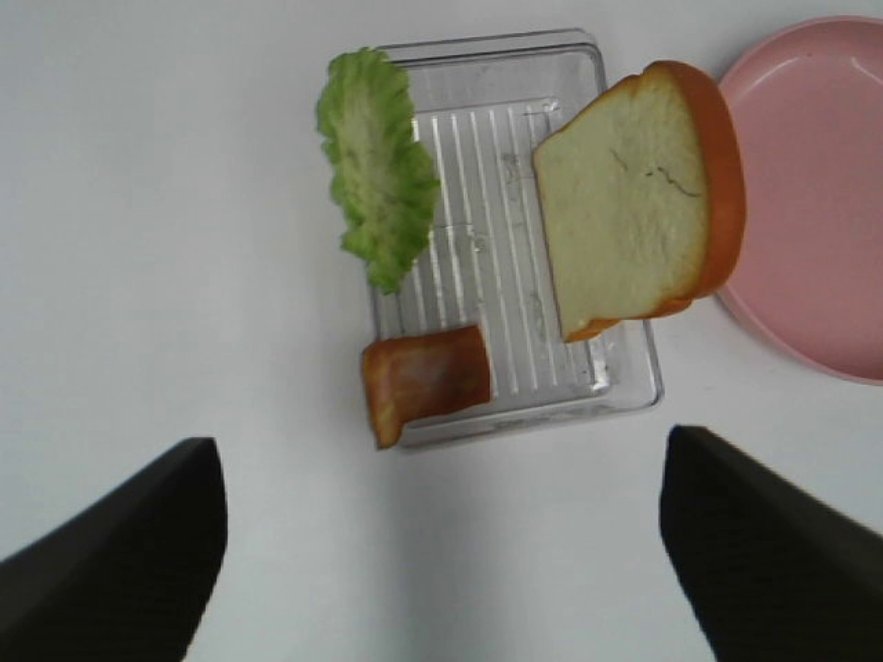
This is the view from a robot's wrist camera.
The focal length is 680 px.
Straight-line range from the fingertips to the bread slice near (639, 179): 0.205 metres.
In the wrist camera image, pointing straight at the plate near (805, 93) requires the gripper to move up.
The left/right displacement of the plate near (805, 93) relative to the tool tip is 0.222 metres right.
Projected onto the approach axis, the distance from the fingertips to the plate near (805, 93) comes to 0.321 metres.
